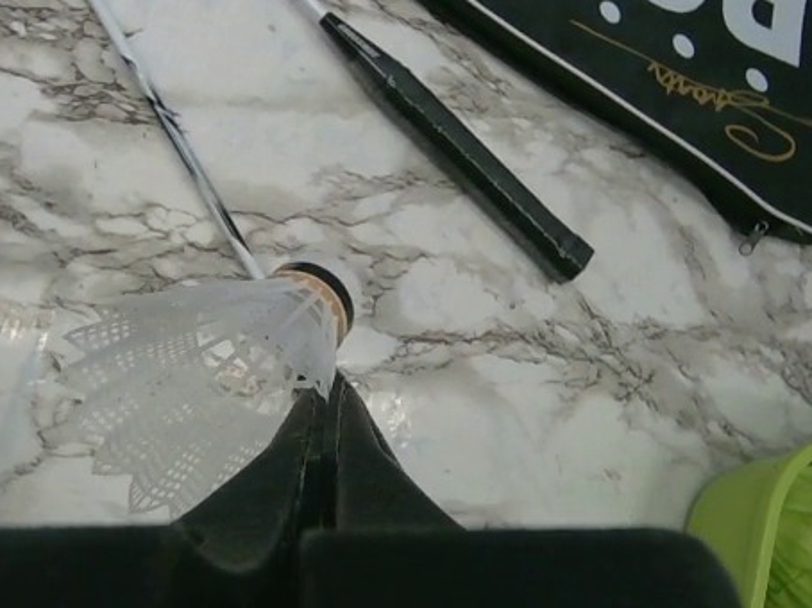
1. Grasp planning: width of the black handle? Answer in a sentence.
I'd estimate 2.8 cm.
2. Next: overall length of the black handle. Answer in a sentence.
It comes to about 20.9 cm.
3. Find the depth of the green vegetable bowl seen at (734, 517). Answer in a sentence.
That's 40.3 cm.
